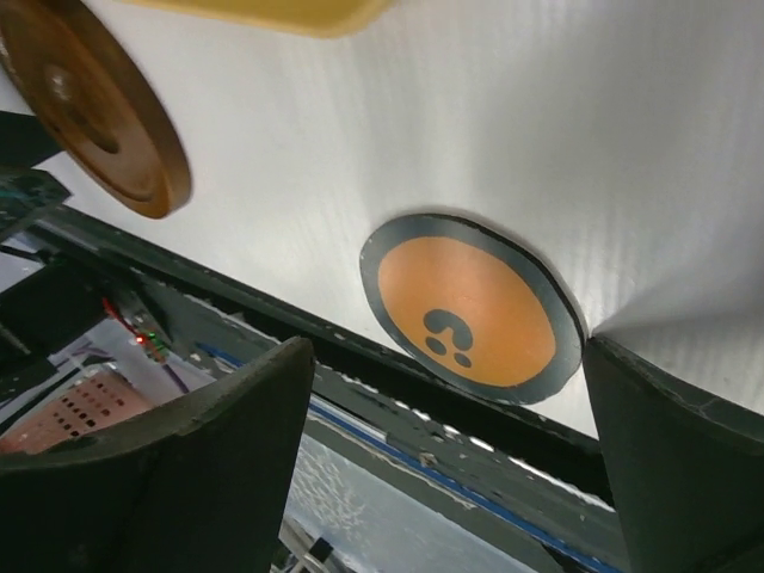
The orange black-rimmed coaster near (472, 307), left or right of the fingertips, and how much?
right by 0.8cm
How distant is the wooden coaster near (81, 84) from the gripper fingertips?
roughly 19.4cm
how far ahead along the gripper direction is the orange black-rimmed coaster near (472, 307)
roughly 2.2cm
